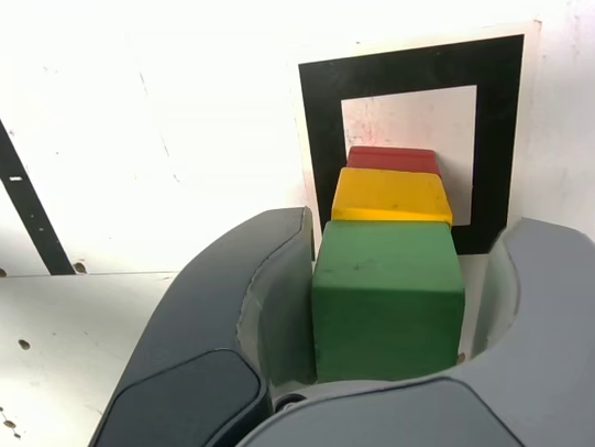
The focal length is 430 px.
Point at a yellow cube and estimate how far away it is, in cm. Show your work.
Position in the image: (370, 195)
Opposite edges: (335, 193), (446, 198)
Span in pixels = √((446 - 335)² + (198 - 193)²) = 111 px
Actual span ≈ 3.9 cm
Distance from the camera = focal length × actual span / span in pixels = 430 × 3.9 / 111 = 15.1 cm
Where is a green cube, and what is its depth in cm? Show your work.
Position in the image: (404, 323)
Opposite edges: (312, 301), (464, 301)
Span in pixels = 464 - 312 = 152 px
Actual span ≈ 3.9 cm
Distance from the camera = focal length × actual span / span in pixels = 430 × 3.9 / 152 = 11.0 cm
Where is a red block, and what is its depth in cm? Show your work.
Position in the image: (409, 160)
Opposite edges: (349, 154), (437, 163)
Span in pixels = √((437 - 349)² + (163 - 154)²) = 88 px
Actual span ≈ 4.0 cm
Distance from the camera = focal length × actual span / span in pixels = 430 × 4.0 / 88 = 19.5 cm
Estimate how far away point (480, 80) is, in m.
0.191
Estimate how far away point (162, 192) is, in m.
0.244
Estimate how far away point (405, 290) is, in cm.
11.0
